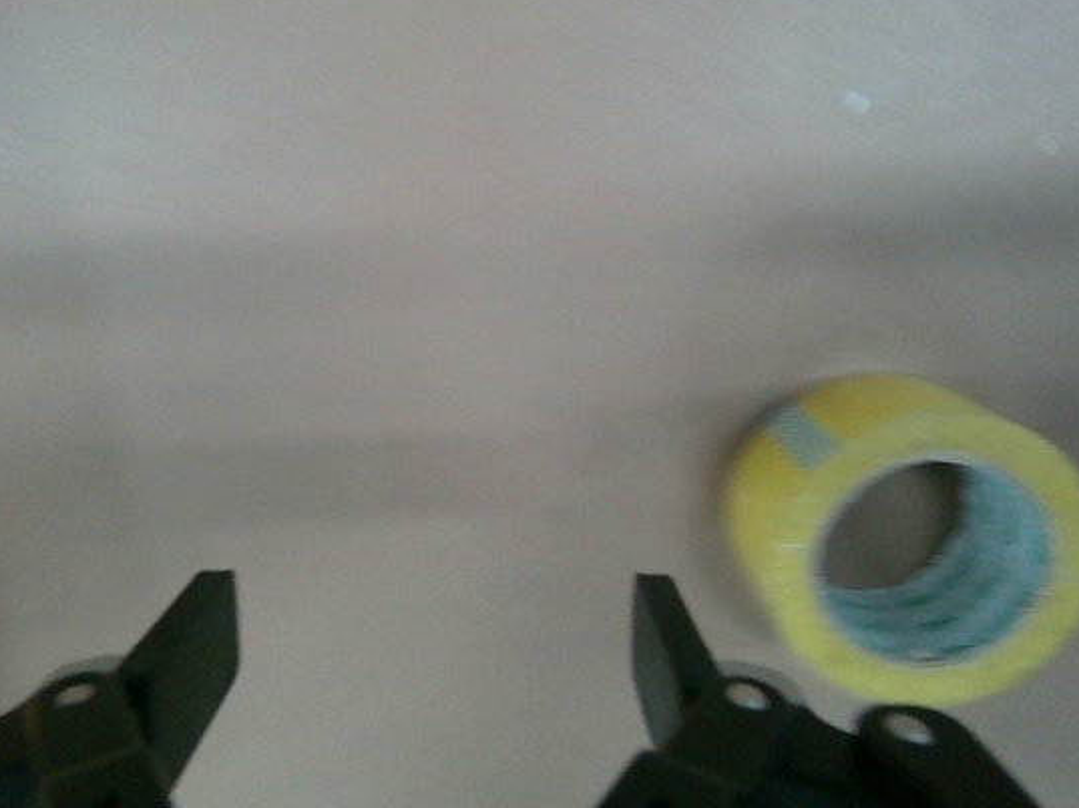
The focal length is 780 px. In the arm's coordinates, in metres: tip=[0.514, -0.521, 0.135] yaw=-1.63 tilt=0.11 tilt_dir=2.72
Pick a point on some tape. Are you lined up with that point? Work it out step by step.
Tape: at (919, 537)
Where the gripper would land: (469, 425)
Error right in the image ≈ 0.176 m
Error up in the image ≈ -0.048 m
Image right, in the arm's axes = (cos(yaw), sin(yaw)) = (cos(-1.63), sin(-1.63)) = (-0.059, -0.998)
Image up, in the arm's axes = (-sin(yaw), cos(yaw)) = (0.998, -0.059)
Move = error right * image right + error up * image up = 0.176 * (-0.059, -0.998) + (-0.048) * (0.998, -0.059) = (-0.058, -0.173) m
New position = tip + move = (0.514, -0.521) + (-0.058, -0.173) = (0.456, -0.694) m
Length of the move = sqrt((-0.058)^2 + (-0.173)^2) = 0.182 m
Lined up (within 0.02 m)? 0.182 >= 0.02, so no
